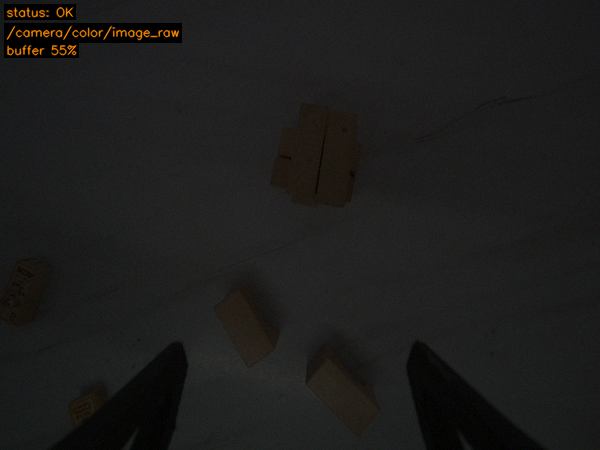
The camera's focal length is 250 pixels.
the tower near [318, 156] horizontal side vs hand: right
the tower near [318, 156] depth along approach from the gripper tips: 5.8 in
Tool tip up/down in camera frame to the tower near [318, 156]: up
